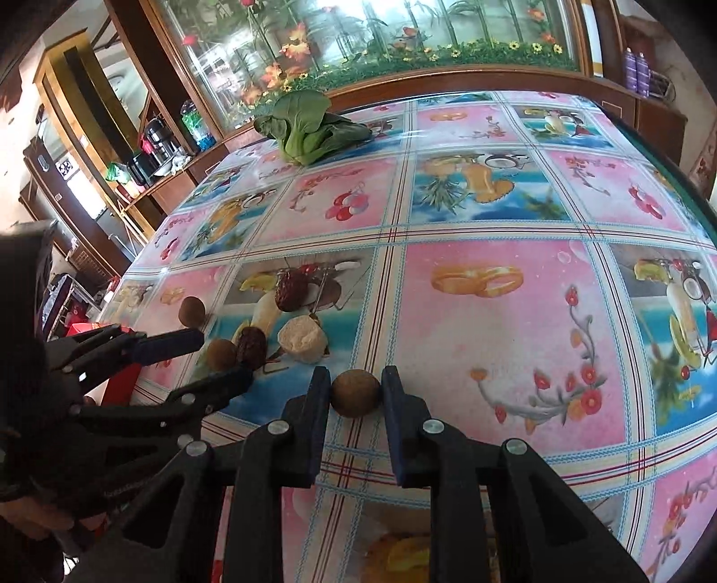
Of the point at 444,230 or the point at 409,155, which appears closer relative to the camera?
the point at 444,230

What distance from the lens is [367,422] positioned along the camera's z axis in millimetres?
118

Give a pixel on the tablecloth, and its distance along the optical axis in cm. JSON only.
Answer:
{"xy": [493, 323], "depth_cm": 12.5}

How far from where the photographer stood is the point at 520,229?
154mm

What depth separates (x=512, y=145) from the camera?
22.1cm

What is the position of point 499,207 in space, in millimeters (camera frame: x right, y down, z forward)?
(104, -69, 172)

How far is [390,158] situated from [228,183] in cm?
30.2

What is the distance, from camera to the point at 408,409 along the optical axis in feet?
0.283

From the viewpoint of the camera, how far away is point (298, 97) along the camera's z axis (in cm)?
27.3

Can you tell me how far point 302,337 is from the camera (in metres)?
0.142

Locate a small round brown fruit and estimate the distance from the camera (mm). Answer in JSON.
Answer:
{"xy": [356, 393], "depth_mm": 106}

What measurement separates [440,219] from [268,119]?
279mm

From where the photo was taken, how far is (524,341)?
0.374 ft

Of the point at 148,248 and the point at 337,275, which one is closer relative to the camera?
the point at 337,275

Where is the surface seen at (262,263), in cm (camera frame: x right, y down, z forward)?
(-7.6, -3.2, 21.7)

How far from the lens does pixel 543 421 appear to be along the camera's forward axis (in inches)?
3.53

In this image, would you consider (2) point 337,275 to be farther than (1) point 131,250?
No

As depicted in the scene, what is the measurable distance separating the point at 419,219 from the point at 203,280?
0.668 feet

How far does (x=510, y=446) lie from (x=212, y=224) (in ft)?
1.231
